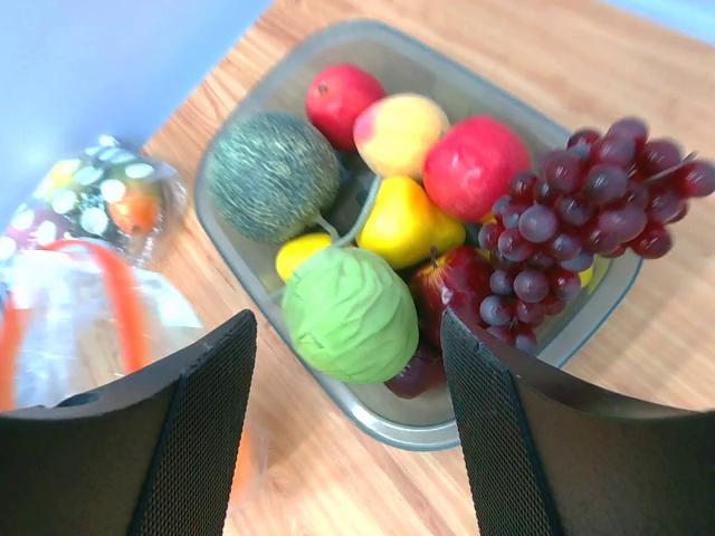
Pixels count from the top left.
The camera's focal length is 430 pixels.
the point at (364, 284)-the point at (453, 156) closer to camera	point at (364, 284)
the light green round fruit located at (348, 313) vs the dark green squash located at (272, 174) closest	light green round fruit
viewer distance to the point at (465, 56) (cm)	44.2
the point at (161, 366) observed depth (cm)	9.6
